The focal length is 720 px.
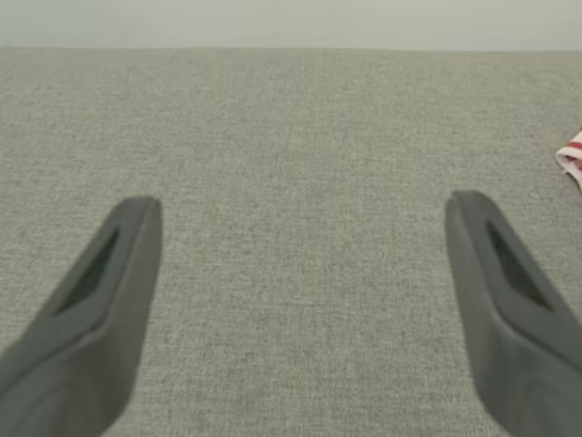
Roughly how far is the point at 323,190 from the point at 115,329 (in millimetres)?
228

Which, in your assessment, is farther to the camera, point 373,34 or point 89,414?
point 373,34

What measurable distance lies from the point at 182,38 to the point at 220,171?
357 millimetres

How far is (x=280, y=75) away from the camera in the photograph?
0.422 metres

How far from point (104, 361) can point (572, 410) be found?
0.175ft

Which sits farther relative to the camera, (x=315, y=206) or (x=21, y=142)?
(x=21, y=142)

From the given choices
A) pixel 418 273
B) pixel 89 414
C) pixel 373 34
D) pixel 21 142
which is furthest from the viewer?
pixel 373 34

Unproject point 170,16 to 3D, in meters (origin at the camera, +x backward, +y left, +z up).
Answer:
(-0.635, 0.106, 0.180)

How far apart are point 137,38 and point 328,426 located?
1.663 ft

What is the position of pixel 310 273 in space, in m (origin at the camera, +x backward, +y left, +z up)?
(-0.269, -0.008, -0.020)

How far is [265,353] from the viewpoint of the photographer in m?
0.241

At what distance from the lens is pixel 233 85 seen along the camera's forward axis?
1.333ft

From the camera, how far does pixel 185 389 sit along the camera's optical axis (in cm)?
23.1

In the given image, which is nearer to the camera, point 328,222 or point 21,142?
point 328,222

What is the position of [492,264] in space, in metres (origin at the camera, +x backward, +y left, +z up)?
(-0.094, -0.027, -0.006)

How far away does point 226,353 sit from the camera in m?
0.241

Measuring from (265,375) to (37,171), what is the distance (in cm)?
16.0

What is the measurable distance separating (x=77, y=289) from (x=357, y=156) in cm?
25.2

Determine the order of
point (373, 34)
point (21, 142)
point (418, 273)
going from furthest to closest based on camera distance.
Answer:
point (373, 34) → point (21, 142) → point (418, 273)

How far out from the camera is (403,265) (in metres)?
0.272

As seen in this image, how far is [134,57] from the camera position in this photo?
1.500ft

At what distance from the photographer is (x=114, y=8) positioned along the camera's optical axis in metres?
0.633

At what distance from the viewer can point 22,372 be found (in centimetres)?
7.9
